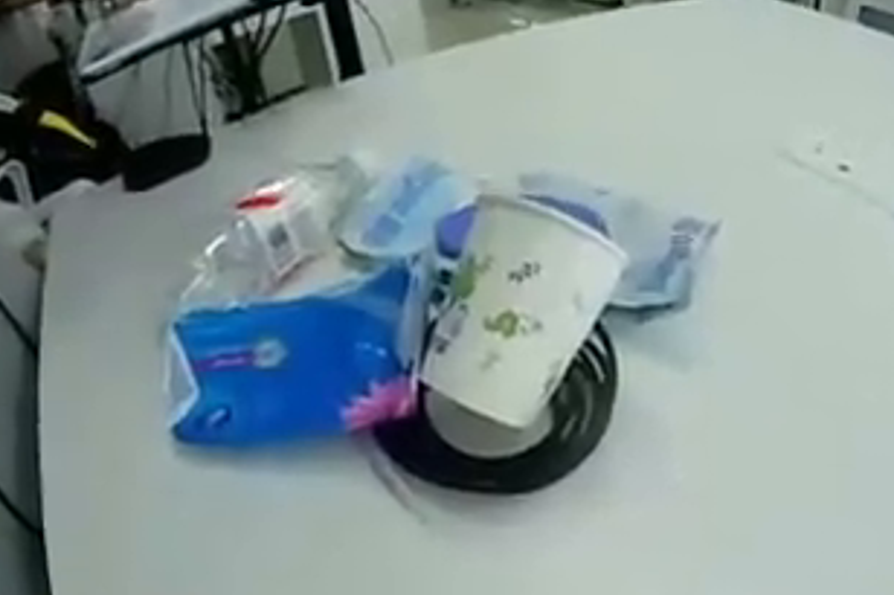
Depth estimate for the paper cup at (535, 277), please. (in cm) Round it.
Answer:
23 cm
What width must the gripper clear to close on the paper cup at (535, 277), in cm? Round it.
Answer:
6 cm
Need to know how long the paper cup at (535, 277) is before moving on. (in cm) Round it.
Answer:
8 cm
